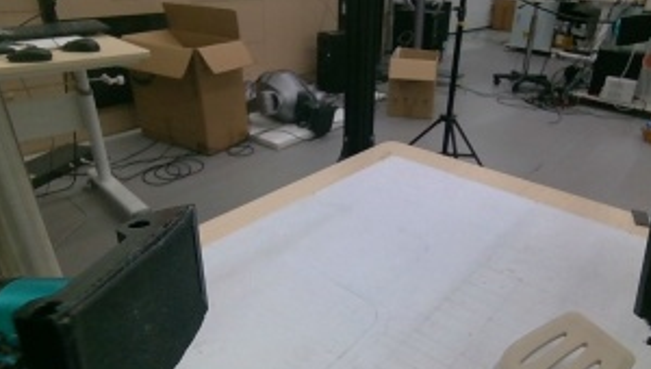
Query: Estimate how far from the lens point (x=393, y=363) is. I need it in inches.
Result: 15.4 in
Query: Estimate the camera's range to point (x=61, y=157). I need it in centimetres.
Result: 226.9 cm
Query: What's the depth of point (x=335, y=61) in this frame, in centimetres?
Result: 339.7 cm
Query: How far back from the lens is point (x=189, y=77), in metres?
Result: 2.305 m
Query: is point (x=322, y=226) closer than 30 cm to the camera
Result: No
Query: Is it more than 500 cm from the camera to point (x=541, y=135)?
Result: No
